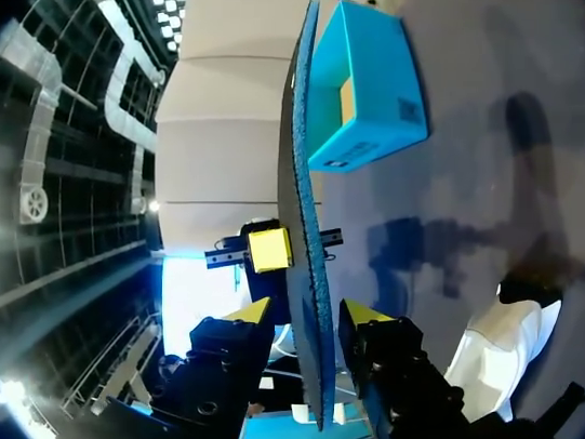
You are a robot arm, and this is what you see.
Input: Tell me the distance between point <369, 71> and the insole @ <302, 167>. (Unit: cm) Use a full sentence.
Output: The estimated distance from the insole @ <302, 167> to point <369, 71> is 31.5 centimeters.
Input: Estimate the camera's range to point <427, 277>. (Unit: cm) Use a full sentence.
Output: Measured from the camera, point <427, 277> is 32.3 centimeters away.
Input: Of the insole @ <302, 167> and point <369, 71>, which sits deeper in the scene? Use a full sentence.
Output: Between point <369, 71> and the insole @ <302, 167>, the one that lies farther from the camera is point <369, 71>.
Input: How far is point <355, 39> from me, looking through this camera in cm? Use a full sentence.
Output: Point <355, 39> has a depth from the camera of 28.3 centimeters.
Input: Distance of point <309, 150> relative to point <196, 140> in cm? Use a full sentence.
Output: Measured in 3D, the distance from point <196, 140> to point <309, 150> is 134.0 centimeters.
